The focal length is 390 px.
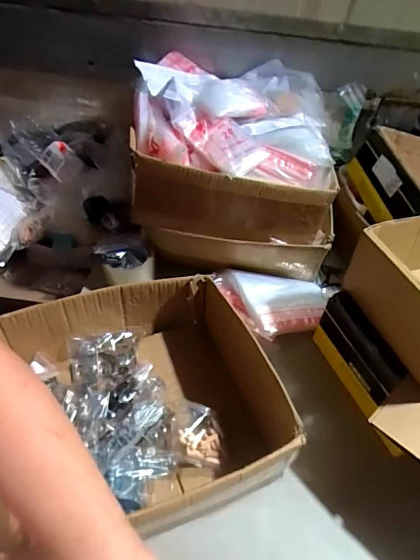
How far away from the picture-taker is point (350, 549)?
44.6 centimetres

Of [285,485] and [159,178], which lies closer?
[285,485]

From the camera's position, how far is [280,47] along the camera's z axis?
0.681 m

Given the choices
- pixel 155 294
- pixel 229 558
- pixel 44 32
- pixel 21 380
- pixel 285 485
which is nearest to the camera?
pixel 21 380

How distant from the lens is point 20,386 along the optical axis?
31.5 centimetres

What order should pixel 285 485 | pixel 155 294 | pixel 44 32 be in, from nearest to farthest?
pixel 285 485 → pixel 155 294 → pixel 44 32

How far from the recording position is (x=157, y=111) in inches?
23.54

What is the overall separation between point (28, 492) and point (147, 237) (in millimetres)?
460

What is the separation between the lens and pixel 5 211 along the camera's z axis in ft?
2.578

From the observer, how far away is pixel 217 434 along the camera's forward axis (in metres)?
0.493

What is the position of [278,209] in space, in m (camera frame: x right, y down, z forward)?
(0.106, -0.109, 0.601)

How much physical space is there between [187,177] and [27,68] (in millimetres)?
489

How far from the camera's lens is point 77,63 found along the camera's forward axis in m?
0.764

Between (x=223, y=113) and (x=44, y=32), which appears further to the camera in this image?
(x=44, y=32)

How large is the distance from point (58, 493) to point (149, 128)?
19.01 inches

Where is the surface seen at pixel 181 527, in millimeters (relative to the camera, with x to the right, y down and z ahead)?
(-33, 286, 449)

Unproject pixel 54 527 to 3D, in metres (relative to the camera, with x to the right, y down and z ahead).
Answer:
(-0.117, 0.185, 0.291)

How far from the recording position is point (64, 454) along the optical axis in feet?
1.025

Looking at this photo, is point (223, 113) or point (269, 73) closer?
point (223, 113)

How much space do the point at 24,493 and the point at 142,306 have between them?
1.023 ft

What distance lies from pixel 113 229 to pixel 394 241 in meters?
0.459

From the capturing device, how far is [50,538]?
11.45 inches

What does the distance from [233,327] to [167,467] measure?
0.685ft
